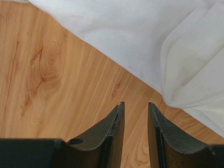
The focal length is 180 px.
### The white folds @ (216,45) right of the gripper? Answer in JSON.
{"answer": true}

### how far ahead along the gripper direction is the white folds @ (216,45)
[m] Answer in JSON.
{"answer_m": 0.036}

